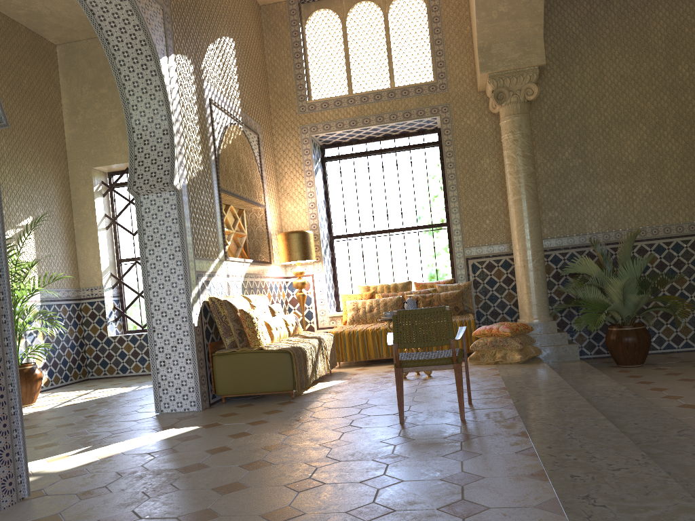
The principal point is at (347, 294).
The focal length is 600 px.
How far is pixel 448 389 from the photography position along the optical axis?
8.17 m

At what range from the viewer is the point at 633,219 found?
1201 centimetres

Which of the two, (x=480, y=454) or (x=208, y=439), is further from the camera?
(x=208, y=439)

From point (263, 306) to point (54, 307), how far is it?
6072mm

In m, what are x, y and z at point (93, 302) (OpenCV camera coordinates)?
(-6.00, 0.19, 14.18)

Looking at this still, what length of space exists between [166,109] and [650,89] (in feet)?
30.7

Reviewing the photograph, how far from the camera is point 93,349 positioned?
1420 cm

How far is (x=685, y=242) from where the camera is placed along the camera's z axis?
1184cm

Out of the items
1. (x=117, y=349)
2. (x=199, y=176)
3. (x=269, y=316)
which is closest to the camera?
(x=199, y=176)

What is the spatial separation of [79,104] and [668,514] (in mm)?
14646

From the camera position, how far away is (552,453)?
4.81 meters

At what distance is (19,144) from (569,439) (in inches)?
489

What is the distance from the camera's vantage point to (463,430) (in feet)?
19.2

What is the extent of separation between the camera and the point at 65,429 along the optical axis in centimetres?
799

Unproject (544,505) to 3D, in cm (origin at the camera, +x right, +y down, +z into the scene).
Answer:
(123, 132, 374)

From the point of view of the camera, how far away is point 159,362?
27.9ft

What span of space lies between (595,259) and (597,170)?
1790 millimetres

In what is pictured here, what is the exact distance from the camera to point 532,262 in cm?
1148

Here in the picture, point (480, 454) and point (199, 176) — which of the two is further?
point (199, 176)

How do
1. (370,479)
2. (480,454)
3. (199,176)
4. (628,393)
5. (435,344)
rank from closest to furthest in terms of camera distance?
(370,479) → (480,454) → (435,344) → (628,393) → (199,176)

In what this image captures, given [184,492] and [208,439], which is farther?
[208,439]

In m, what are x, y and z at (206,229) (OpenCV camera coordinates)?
(-2.16, -0.99, 9.24)

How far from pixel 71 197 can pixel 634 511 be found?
45.8 ft
